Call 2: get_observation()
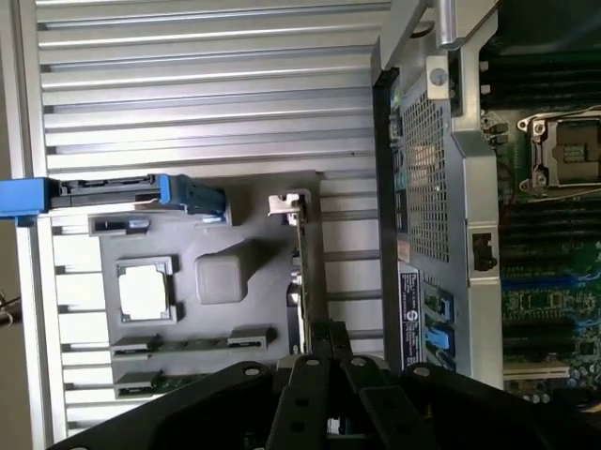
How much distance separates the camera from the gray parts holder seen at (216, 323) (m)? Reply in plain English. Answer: Roughly 0.356m from the viewpoint.
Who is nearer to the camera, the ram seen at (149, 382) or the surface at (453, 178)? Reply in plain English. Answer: Looks like the surface at (453, 178).
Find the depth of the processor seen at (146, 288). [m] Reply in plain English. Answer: Roughly 0.344m.
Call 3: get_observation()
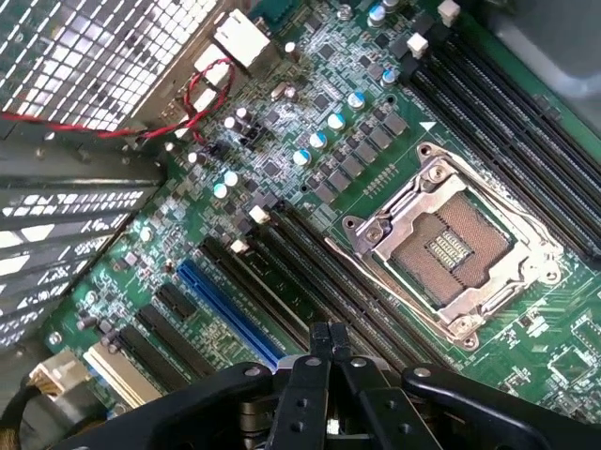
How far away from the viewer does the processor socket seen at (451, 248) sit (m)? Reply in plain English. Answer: 0.200m or so.
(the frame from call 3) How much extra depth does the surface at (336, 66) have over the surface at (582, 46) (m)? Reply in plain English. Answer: That's about 0.046m.
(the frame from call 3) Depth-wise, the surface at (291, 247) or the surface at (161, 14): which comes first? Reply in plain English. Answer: The surface at (161, 14) sits closer.
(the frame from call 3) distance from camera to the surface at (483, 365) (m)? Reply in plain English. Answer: Estimated at 0.205m.
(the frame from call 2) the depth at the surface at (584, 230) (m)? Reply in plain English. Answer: It's roughly 0.336m from the lens.
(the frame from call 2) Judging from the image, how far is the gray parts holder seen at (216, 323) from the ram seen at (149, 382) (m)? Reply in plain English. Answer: Best guess: 0.079m.
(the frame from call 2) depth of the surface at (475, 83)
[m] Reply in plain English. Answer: The surface at (475, 83) sits about 0.204m away.
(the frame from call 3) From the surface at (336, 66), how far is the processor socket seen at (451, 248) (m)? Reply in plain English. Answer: roughly 0.117m
